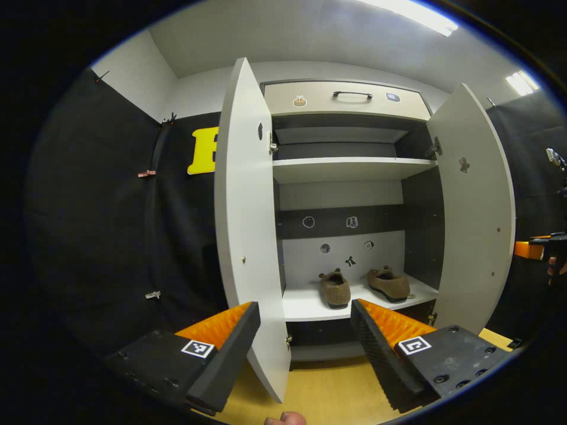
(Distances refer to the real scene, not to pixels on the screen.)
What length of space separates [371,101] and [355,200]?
0.413 meters

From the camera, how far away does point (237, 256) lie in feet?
0.678

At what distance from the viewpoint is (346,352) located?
0.423 m

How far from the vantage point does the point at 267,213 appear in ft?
1.263

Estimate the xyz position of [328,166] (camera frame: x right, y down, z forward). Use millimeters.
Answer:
(119, -140, 483)

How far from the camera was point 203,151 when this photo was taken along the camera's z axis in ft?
3.123

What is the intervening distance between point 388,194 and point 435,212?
0.818ft

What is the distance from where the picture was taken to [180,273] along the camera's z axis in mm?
834

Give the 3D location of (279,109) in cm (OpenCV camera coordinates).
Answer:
(-2.0, -33.2, 46.5)

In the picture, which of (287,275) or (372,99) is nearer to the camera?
(372,99)

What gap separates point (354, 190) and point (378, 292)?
430mm

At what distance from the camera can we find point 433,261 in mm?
437

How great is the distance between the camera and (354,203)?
67.8 centimetres

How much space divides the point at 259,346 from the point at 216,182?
0.264m

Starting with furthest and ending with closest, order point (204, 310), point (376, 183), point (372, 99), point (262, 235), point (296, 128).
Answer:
point (204, 310)
point (376, 183)
point (296, 128)
point (372, 99)
point (262, 235)

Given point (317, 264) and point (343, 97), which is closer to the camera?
point (343, 97)

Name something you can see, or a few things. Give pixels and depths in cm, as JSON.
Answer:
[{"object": "bottom shelf", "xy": [309, 307], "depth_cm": 48.6}]

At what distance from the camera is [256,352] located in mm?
195
